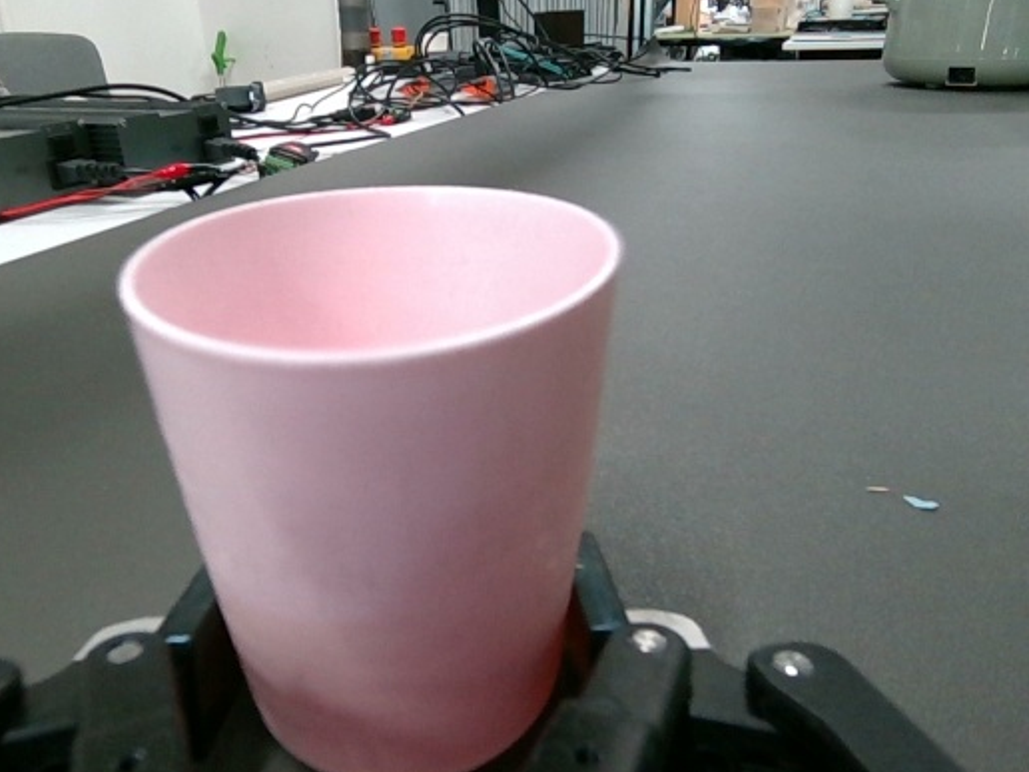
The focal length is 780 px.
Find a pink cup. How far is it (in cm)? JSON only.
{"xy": [371, 362], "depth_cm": 7.9}
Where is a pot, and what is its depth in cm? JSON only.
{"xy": [998, 16], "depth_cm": 90.6}
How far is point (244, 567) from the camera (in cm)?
10.2
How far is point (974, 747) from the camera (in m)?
0.124
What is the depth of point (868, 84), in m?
1.087
